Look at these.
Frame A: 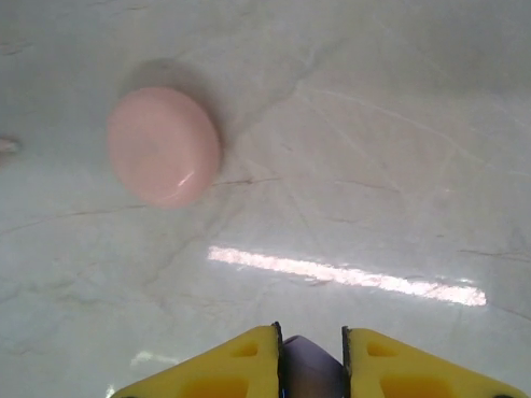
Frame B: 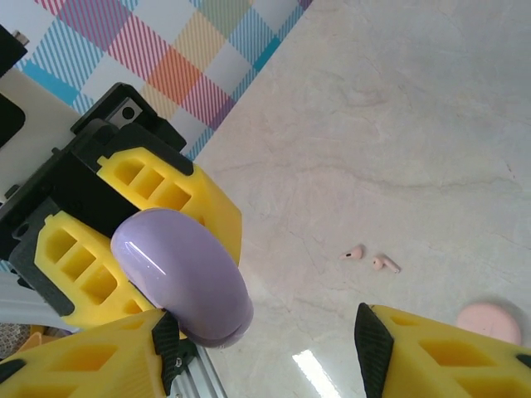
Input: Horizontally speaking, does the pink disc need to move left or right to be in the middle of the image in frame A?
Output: right
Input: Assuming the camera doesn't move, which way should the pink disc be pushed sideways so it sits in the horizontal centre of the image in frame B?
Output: left
